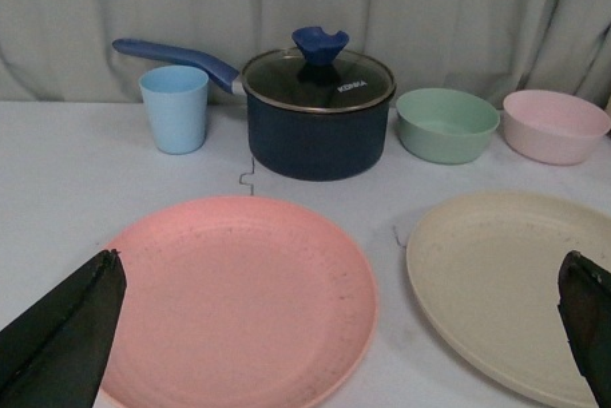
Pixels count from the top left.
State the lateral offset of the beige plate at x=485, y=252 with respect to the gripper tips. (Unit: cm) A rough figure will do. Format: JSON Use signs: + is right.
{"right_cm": 17}
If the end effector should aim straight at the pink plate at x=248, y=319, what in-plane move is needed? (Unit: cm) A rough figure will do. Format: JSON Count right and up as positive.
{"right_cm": -3, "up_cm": -25}
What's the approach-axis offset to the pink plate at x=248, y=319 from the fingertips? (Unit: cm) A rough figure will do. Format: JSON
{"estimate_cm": 21}
